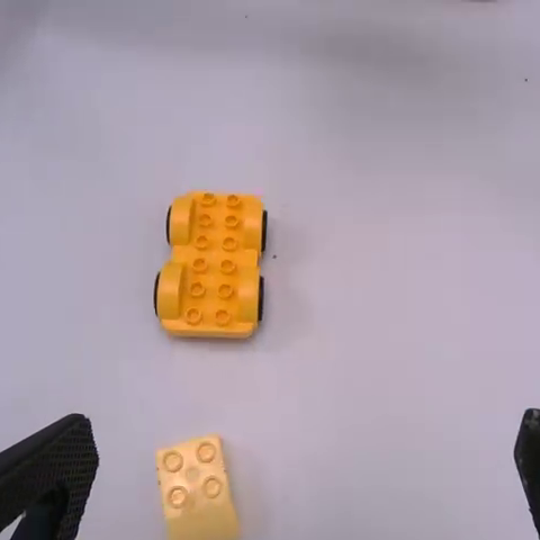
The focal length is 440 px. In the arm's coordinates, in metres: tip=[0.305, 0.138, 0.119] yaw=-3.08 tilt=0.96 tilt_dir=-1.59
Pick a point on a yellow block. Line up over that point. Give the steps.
Yellow block: at (198, 505)
Going straight down, the gripper lands at: (270, 482)
Offset right in the image ≈ -0.036 m
Offset up in the image ≈ -0.011 m
Image right, in the arm's axes = (cos(yaw), sin(yaw)) = (cos(-3.08), sin(-3.08)) = (-0.998, -0.062)
Image up, in the arm's axes = (-sin(yaw), cos(yaw)) = (0.062, -0.998)
Move = offset right × image right + offset up × image up = -0.036 × (-0.998, -0.062) + (-0.011) × (0.062, -0.998) = (0.035, 0.013) m
Target = tip + move = (0.305, 0.138) + (0.035, 0.013) = (0.340, 0.151) m
Distance to move = √(0.035² + 0.013²) = 0.037 m
Lined up before moving (within 0.02 m)? 0.037 ≥ 0.02, so no
